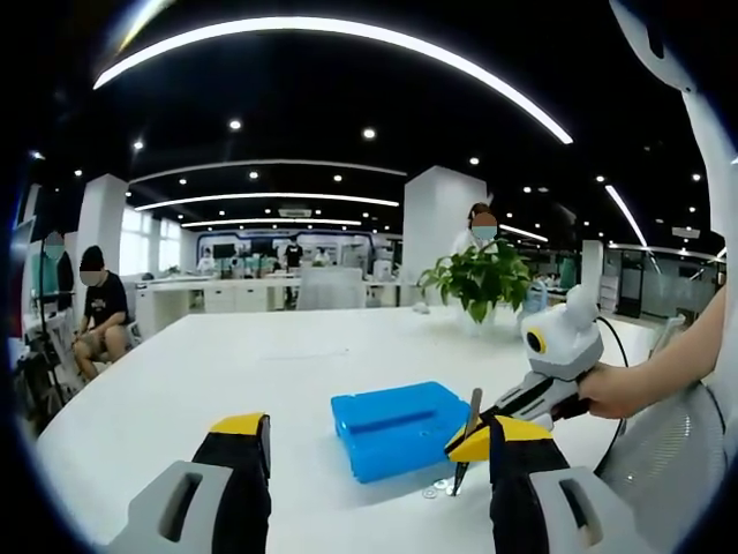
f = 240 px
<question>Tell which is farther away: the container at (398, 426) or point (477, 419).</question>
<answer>container at (398, 426)</answer>
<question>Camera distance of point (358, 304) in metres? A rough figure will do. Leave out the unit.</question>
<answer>1.84</answer>
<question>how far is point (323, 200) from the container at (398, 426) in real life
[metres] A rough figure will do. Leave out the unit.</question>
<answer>5.17</answer>
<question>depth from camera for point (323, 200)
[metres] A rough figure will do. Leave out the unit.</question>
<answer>4.76</answer>
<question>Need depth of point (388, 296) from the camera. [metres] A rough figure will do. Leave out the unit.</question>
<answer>3.88</answer>
